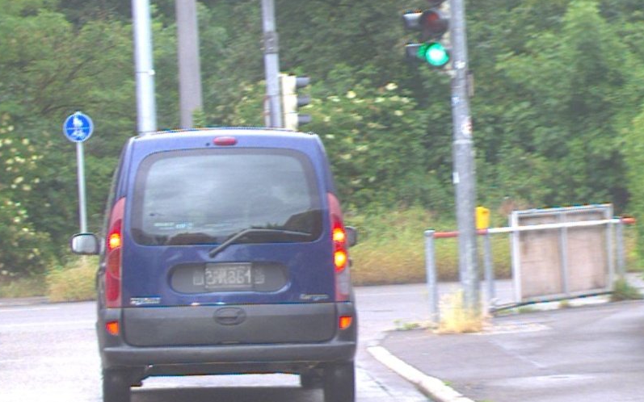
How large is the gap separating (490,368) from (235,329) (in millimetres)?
4867

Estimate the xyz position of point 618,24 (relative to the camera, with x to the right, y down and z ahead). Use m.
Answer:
(4.97, -2.94, 46.40)

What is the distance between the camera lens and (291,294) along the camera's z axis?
55.0 ft

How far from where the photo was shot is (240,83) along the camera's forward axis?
5375 cm

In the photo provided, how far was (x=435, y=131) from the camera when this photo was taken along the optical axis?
163 ft

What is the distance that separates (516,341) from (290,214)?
692cm

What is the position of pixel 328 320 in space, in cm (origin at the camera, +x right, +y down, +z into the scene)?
(4, 72, 1677)

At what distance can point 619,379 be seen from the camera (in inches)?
749

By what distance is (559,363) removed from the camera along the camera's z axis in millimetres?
20981

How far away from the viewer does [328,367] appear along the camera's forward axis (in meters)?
16.9

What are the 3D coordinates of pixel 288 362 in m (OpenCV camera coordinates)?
(-0.20, 0.97, 16.80)

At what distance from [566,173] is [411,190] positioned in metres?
3.35

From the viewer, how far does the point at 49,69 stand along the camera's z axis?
51.5m

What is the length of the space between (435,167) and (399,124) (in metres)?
1.00

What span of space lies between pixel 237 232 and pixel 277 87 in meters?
32.9

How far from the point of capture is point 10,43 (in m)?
50.7

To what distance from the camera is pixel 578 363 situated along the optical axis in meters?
20.9
